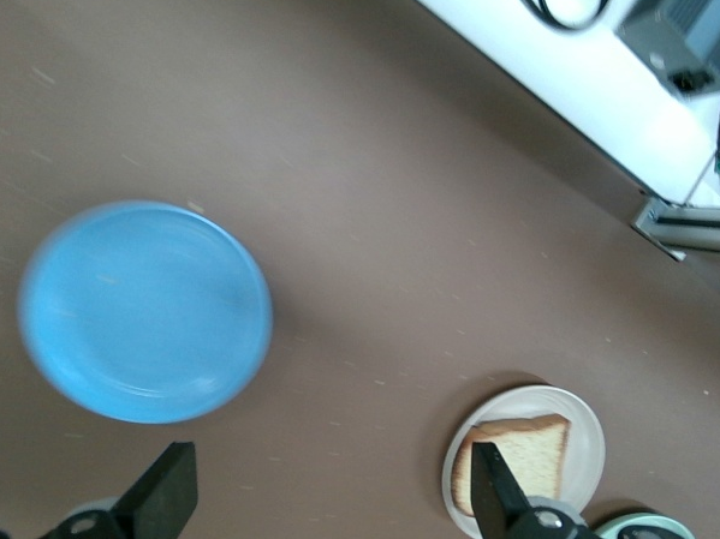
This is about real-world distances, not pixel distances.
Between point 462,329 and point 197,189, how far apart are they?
0.994 feet

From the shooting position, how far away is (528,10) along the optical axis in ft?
1.487

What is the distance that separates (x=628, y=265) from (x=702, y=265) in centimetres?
10.7

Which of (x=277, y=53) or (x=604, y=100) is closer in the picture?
(x=277, y=53)

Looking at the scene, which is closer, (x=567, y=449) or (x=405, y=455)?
(x=405, y=455)

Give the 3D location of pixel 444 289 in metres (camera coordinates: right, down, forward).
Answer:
(0.089, 0.022, 0.491)

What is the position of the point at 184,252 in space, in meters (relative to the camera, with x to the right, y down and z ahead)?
(-0.158, -0.015, 0.422)

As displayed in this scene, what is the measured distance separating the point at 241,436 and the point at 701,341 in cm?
56.4

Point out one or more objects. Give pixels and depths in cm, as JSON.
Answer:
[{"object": "beige plate", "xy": [582, 433], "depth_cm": 54.3}, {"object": "bread", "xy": [523, 451], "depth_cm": 53.8}, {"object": "blue plate", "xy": [143, 313], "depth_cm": 42.5}]

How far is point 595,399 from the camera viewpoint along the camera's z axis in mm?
555

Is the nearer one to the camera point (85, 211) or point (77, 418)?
point (85, 211)

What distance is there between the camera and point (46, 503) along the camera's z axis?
0.441 m

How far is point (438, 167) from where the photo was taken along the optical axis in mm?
467

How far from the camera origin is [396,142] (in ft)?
1.491

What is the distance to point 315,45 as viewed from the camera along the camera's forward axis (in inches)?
16.70

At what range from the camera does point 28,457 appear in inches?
16.98

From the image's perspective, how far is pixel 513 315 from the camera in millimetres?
513

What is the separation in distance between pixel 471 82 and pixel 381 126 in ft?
0.335
